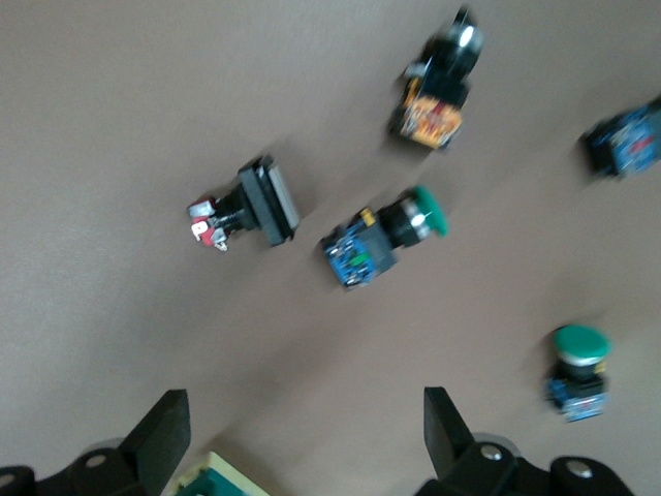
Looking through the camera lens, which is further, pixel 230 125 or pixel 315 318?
pixel 315 318

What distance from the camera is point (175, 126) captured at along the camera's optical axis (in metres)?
0.24

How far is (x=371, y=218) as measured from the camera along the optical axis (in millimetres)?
249

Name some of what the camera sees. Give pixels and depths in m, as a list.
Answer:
- push buttons [382,236]: 0.249 m

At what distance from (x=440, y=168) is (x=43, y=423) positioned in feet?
1.10

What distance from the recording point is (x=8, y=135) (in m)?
0.23

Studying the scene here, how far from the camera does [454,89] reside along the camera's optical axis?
0.23 m

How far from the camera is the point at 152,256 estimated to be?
0.26 metres

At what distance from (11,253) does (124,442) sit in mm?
200

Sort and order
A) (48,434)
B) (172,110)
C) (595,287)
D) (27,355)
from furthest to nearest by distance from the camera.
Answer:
(595,287), (48,434), (27,355), (172,110)

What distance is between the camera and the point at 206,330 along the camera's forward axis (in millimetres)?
283

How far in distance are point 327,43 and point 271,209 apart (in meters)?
0.10

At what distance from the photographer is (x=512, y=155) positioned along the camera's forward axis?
0.28 m

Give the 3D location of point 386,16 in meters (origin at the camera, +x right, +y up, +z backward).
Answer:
(0.032, 0.139, -0.236)

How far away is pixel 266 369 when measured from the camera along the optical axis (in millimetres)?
301

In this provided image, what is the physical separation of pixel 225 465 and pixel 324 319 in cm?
14.9

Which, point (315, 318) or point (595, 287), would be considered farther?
point (595, 287)

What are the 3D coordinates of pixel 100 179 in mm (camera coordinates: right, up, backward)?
(-141, 43, -241)
